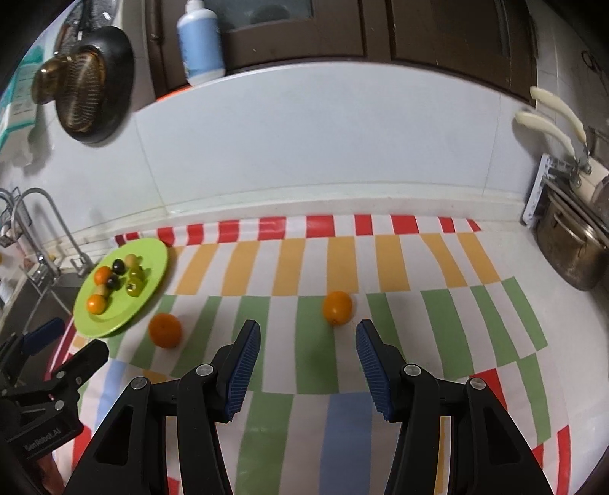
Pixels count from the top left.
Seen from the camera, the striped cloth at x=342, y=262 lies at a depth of 30.3 cm.
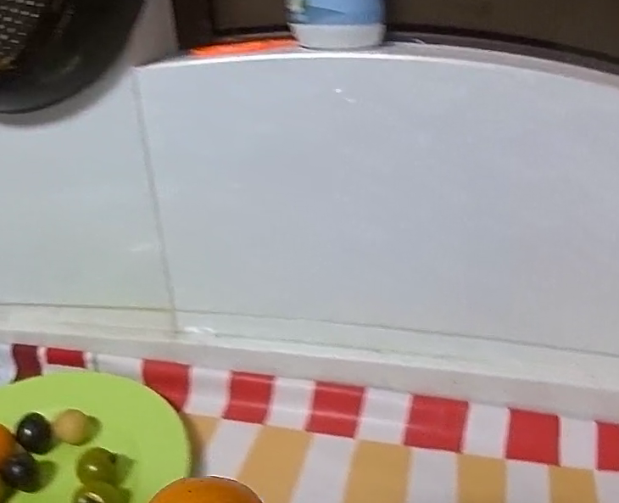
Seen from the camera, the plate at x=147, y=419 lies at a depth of 33.7 cm.
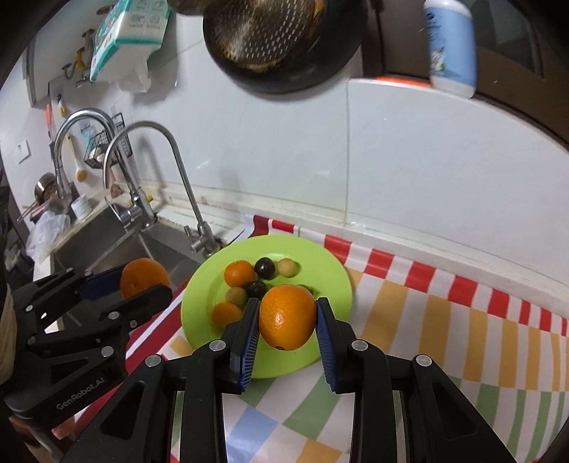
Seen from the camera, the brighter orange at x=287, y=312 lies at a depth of 9.8 cm.
